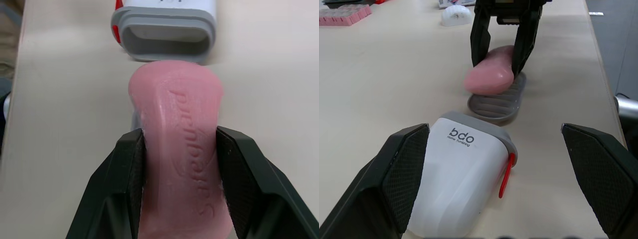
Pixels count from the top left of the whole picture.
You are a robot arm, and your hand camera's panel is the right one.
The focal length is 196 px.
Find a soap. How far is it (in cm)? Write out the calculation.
Pixel: (491, 75)
Edge pixels: (471, 71), (511, 69)
Size in the image = √((511 - 471)² + (71 - 69)²) = 40 px
Real size ≈ 3.6 cm
Distance = focal length × real size / size in the image = 196 × 3.6 / 40 = 17.6 cm
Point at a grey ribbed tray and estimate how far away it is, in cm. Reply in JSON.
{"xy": [498, 100], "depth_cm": 20.1}
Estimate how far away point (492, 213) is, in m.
0.13
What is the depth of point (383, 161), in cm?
6.3
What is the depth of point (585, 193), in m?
0.08
